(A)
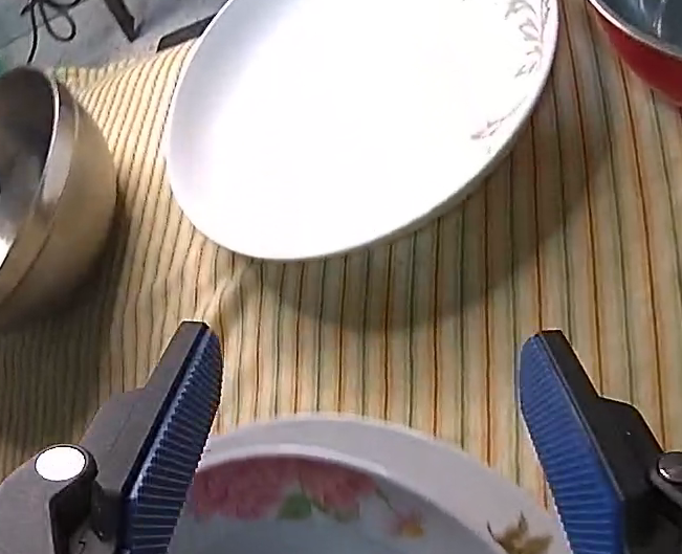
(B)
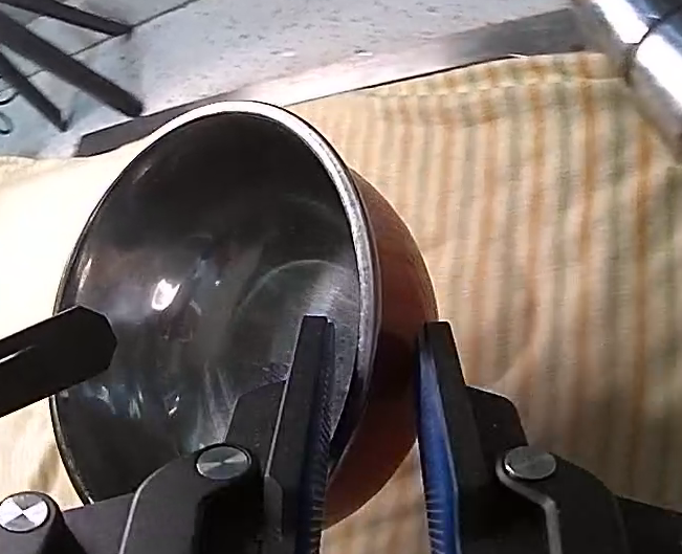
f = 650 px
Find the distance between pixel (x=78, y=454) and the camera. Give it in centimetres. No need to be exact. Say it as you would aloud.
sixteen centimetres
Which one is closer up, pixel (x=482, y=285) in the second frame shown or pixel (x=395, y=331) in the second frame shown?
pixel (x=395, y=331) in the second frame shown
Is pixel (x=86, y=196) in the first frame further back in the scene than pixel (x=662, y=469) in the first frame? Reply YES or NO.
YES
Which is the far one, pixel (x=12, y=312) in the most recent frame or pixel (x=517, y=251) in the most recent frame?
pixel (x=12, y=312) in the most recent frame
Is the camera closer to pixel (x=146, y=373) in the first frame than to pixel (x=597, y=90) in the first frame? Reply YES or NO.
NO
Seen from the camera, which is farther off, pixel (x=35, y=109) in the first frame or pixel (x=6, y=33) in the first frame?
pixel (x=6, y=33) in the first frame
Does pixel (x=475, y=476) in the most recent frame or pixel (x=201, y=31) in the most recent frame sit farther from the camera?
pixel (x=201, y=31) in the most recent frame
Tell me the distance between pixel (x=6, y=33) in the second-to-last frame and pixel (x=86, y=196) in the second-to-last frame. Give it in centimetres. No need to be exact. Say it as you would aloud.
forty centimetres
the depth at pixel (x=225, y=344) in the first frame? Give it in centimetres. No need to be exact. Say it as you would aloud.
twenty-six centimetres
